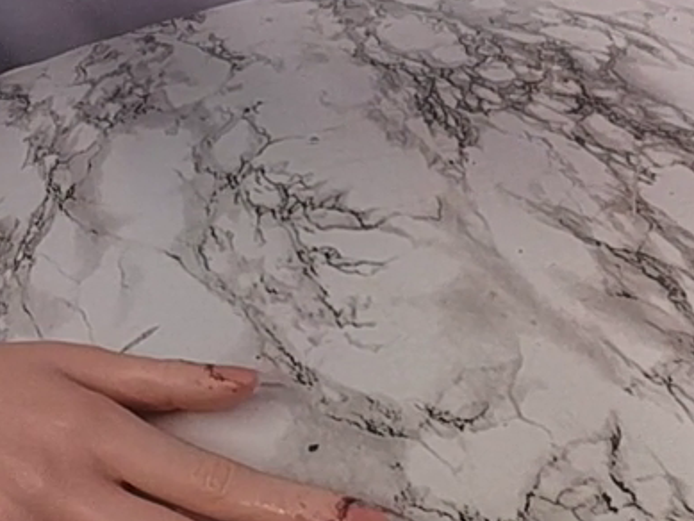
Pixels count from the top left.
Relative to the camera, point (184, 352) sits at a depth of 8 in.
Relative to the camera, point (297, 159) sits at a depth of 12 in.
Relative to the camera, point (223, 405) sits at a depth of 7 in.
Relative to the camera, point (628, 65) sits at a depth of 14 in.
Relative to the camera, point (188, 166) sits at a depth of 12 in.
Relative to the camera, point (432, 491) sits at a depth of 6 in.
